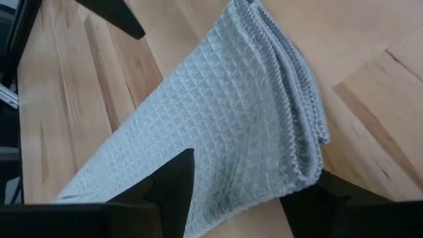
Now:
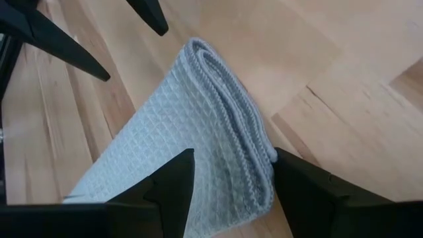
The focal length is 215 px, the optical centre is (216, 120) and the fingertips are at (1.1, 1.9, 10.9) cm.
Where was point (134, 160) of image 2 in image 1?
[161, 129]
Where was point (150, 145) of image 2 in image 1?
[181, 113]
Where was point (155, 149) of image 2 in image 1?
[187, 118]
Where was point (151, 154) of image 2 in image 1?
[182, 123]
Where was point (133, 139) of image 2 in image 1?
[162, 106]
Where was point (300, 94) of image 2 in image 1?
[376, 61]
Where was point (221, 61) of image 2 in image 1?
[275, 22]
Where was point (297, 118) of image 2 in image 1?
[368, 88]
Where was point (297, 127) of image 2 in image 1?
[368, 99]
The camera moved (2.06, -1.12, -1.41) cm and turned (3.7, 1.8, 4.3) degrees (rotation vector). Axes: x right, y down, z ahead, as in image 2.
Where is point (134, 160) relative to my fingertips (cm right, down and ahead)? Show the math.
Same point in image 1: (161, 129)
Lens distortion: small
Without the rotation = (161, 129) rotated by (-3.7, -1.8, -4.3) degrees = (155, 148)
Disparity in x = 155 - 134 = 21 px
Pixels from centre = 155 - 216 = -61 px
Depth = (focal length * move right - pixels from centre * move ahead) / disparity = (215 * 2.06 - (-61) * (-1.41)) / 21 = (442.9 - 86.01) / 21 = 356.89 / 21 = 17.0 cm
Right of the camera = (x - centre x) * depth / focal length = (134 - 216) * 17.0 / 215 = -6.5 cm
Down from the camera = (y - centre y) * depth / focal length = (160 - 120) * 17.0 / 215 = 3.2 cm
From the fingertips = (right, down, depth) - fingertips = (-6.5, 3.2, 17.0) - (1.1, 1.9, 10.9) = (-7.6, 1.3, 6.1) cm
Between the fingers? no
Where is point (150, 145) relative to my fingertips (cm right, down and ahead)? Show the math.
Same point in image 1: (181, 113)
Lens distortion: small
Without the rotation = (181, 113) rotated by (-3.7, -1.8, -4.3) degrees = (174, 130)
Disparity in x = 174 - 150 = 24 px
Pixels from centre = 174 - 216 = -42 px
Depth = (focal length * move right - pixels from centre * move ahead) / disparity = (215 * 2.06 - (-42) * (-1.41)) / 24 = (442.9 - 59.22) / 24 = 383.68 / 24 = 16.0 cm
Right of the camera = (x - centre x) * depth / focal length = (150 - 216) * 16.0 / 215 = -4.9 cm
Down from the camera = (y - centre y) * depth / focal length = (145 - 120) * 16.0 / 215 = 1.9 cm
From the fingertips = (right, down, depth) - fingertips = (-4.9, 1.9, 16.0) - (1.1, 1.9, 10.9) = (-6.0, 0.0, 5.1) cm
Between the fingers? no
